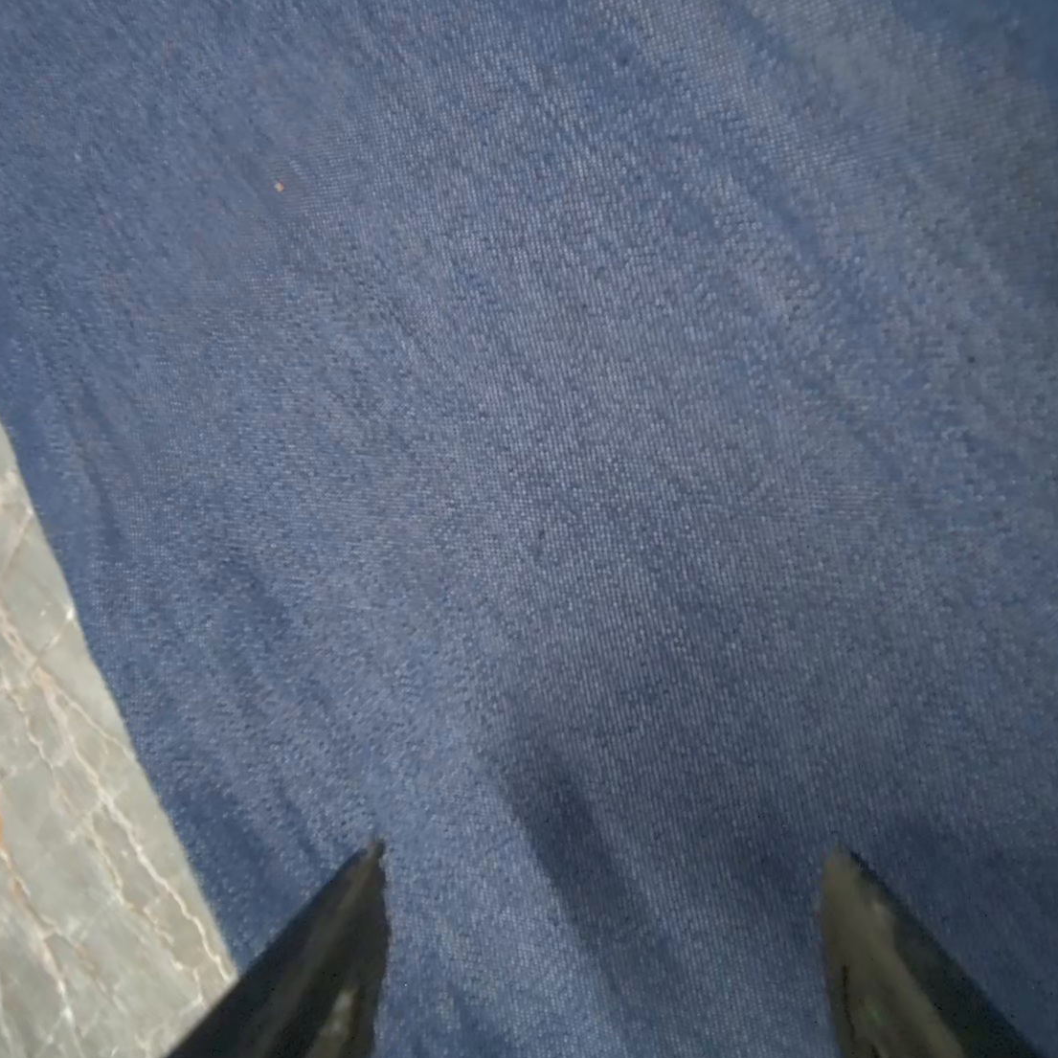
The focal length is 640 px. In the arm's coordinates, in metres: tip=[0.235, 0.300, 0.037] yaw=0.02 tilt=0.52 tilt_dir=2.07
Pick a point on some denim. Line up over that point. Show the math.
Denim: pixel (739, 420)
Where the gripper would land: (617, 825)
Error right in the picture ≈ 0.021 m
Error up in the picture ≈ 0.067 m
Picture right, in the arm's axes = (cos(yaw), sin(yaw)) = (cos(0.02), sin(0.02)) = (1.000, 0.020)
Picture up, in the arm's axes = (-sin(yaw), cos(yaw)) = (-0.020, 1.000)
Move = error right * picture right + error up * picture up = 0.021 * (1.000, 0.020) + 0.067 * (-0.020, 1.000) = (0.020, 0.067) m
Goal = tip + move = (0.235, 0.300) + (0.020, 0.067) = (0.255, 0.367) m
Length of the move = sqrt(0.020^2 + 0.067^2) = 0.070 m
Lined up before the move (within 0.02 m)? 0.070 >= 0.02, so no
